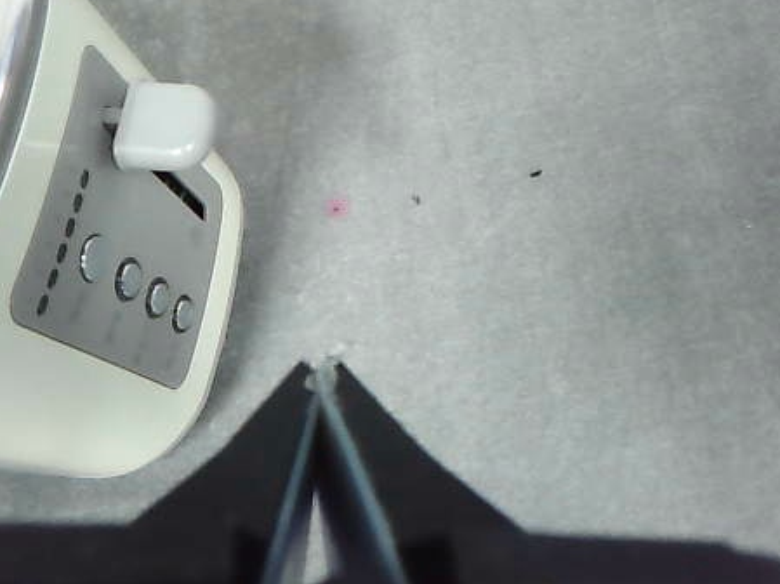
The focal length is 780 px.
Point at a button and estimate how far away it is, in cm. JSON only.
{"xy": [164, 126], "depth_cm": 23.4}
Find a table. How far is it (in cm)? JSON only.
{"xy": [596, 70], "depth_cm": 35.4}
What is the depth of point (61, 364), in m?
0.232
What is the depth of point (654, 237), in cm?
32.2
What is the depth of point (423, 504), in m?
0.085
